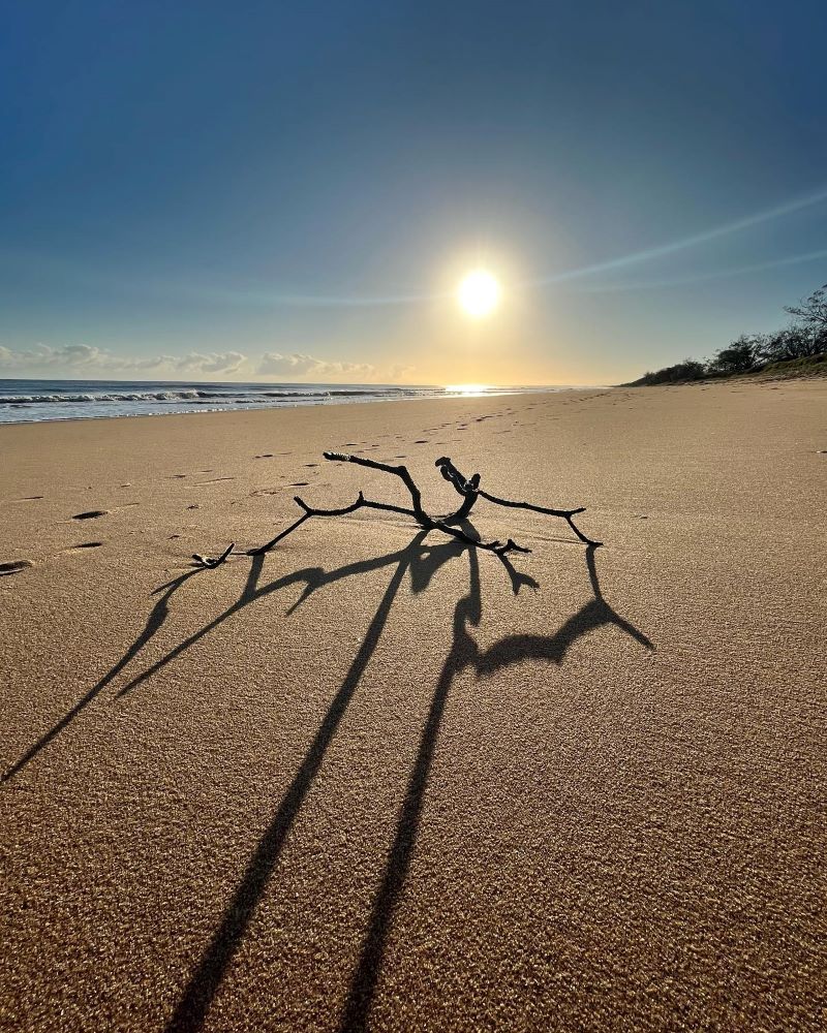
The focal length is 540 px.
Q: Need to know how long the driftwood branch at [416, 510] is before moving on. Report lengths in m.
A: around 0.88m
